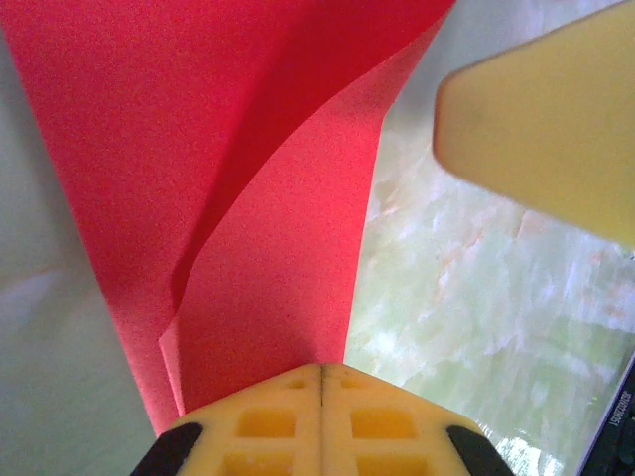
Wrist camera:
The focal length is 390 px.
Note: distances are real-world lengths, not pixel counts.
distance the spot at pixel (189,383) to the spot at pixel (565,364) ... 234 millimeters
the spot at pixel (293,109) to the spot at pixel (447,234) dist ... 71 millimeters
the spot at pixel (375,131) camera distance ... 96 millimeters
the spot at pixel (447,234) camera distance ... 126 millimeters
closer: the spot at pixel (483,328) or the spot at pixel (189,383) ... the spot at pixel (189,383)
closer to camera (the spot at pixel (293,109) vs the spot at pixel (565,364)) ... the spot at pixel (293,109)
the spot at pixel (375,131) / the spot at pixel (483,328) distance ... 97 millimeters
